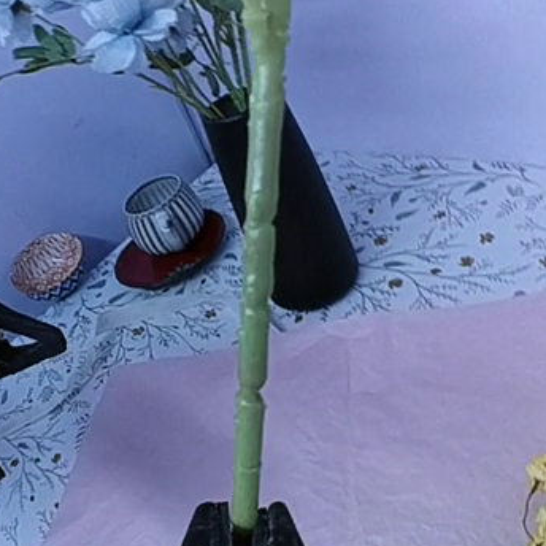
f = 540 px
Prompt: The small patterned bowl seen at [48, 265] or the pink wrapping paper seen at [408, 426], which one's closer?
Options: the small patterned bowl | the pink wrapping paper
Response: the pink wrapping paper

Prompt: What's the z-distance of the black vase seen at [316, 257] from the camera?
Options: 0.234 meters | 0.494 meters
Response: 0.494 meters

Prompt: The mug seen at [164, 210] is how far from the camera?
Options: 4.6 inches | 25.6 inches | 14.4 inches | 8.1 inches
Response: 25.6 inches

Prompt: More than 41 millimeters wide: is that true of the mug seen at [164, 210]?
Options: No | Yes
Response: Yes

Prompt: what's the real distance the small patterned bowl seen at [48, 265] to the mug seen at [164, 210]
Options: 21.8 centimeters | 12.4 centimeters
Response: 21.8 centimeters

